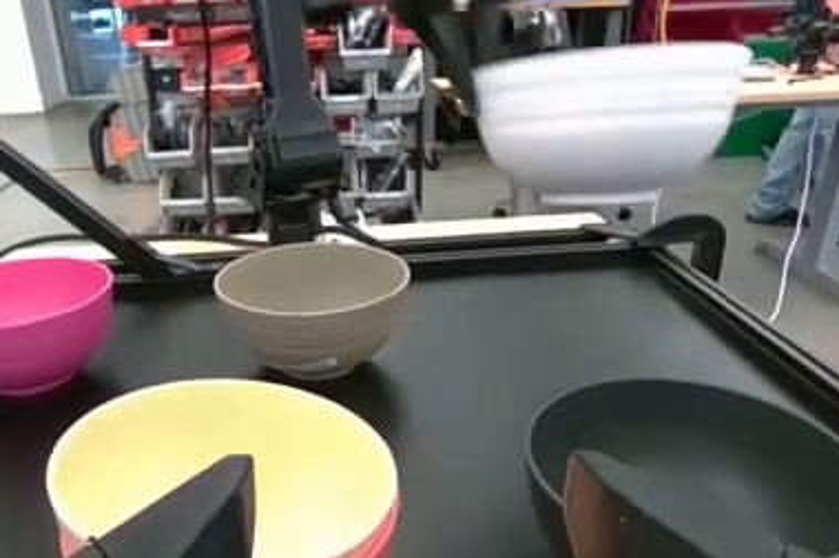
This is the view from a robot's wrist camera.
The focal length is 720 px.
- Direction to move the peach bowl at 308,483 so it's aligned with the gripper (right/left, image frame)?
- Right
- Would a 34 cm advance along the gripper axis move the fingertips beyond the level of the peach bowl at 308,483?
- Yes
